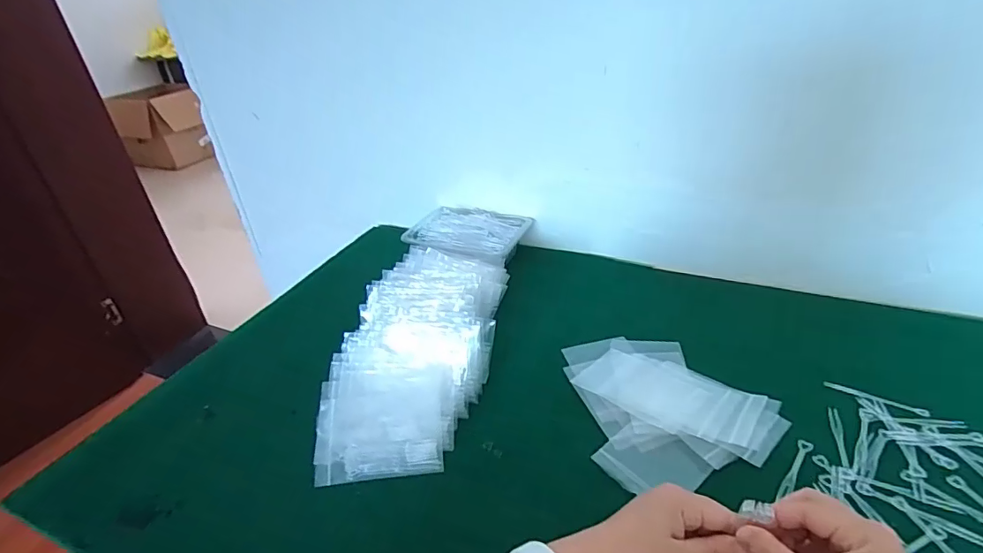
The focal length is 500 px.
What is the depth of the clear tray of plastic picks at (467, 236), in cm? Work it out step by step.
Edges: (401, 239), (533, 219)
Actual size ≈ 20.9 cm
Apparent size = sqrt((533 - 401)^2 + (239 - 219)^2) = 134 px
Depth = focal length * actual size / apparent size = 500 * 20.9 / 134 = 78.0 cm
